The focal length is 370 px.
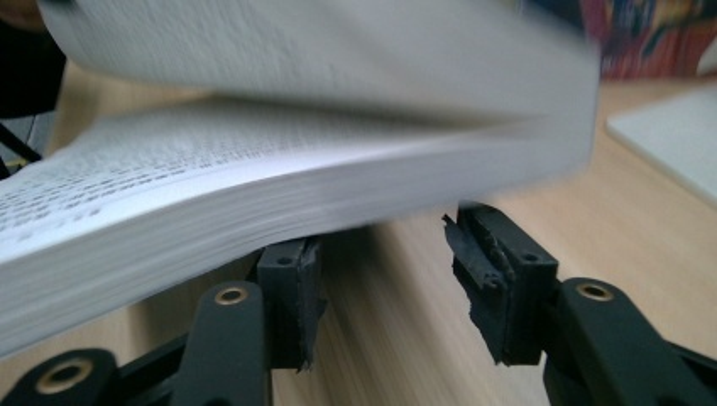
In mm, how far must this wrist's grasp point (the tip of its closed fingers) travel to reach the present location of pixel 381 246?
76

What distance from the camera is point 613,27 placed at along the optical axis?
0.830 feet

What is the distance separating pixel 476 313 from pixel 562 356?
0.024 meters

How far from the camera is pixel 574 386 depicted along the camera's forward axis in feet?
0.205

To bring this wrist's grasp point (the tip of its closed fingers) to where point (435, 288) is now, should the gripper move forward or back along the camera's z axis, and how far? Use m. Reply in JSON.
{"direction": "forward", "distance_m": 0.056}

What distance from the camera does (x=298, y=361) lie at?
0.074 meters

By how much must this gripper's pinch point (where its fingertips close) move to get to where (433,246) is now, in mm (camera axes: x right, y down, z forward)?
(29, 15, 73)

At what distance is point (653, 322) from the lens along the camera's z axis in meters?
0.152

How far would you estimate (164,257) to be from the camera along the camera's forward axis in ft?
0.246

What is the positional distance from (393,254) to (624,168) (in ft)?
0.490

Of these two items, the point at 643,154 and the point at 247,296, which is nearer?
the point at 247,296

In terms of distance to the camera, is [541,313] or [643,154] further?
[643,154]

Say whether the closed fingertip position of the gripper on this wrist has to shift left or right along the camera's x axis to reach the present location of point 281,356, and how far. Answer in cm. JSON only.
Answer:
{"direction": "left", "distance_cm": 2.4}

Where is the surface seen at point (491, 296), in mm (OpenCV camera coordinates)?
(29, 20, 80)

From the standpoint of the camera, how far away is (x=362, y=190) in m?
0.083

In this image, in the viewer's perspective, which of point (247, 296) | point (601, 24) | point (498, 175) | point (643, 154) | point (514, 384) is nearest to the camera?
point (247, 296)

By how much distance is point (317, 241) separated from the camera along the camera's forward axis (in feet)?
0.288

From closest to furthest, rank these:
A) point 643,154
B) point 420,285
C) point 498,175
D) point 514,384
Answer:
point 498,175 < point 514,384 < point 420,285 < point 643,154

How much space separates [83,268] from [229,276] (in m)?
0.099

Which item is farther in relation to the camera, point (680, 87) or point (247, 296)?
point (680, 87)

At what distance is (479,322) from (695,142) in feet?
0.760

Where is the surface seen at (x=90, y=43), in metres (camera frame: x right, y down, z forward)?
(-0.100, -0.060, 0.137)

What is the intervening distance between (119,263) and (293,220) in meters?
0.036

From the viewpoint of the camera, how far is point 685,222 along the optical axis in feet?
0.606

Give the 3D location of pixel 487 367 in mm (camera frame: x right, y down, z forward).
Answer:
(51, 65, 144)

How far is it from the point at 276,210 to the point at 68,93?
34.5 cm

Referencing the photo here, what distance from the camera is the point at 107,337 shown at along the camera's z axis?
162mm
